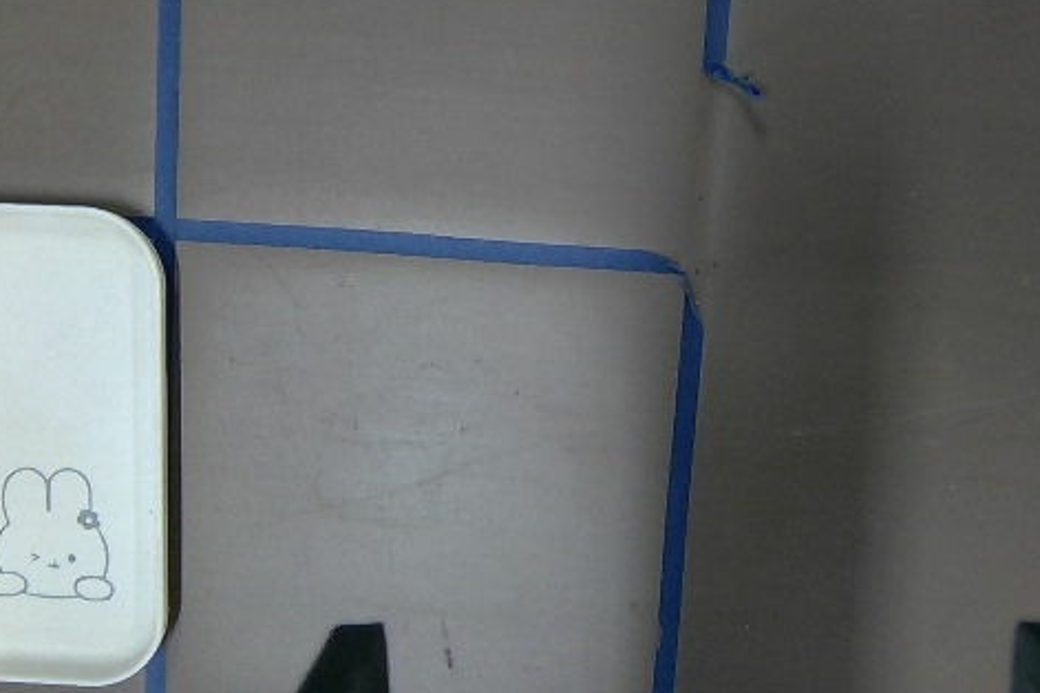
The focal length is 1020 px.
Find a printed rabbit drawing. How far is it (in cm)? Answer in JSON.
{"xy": [54, 552], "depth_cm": 47.9}
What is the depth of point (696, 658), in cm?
48.5
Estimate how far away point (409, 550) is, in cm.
48.0
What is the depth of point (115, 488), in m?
0.475
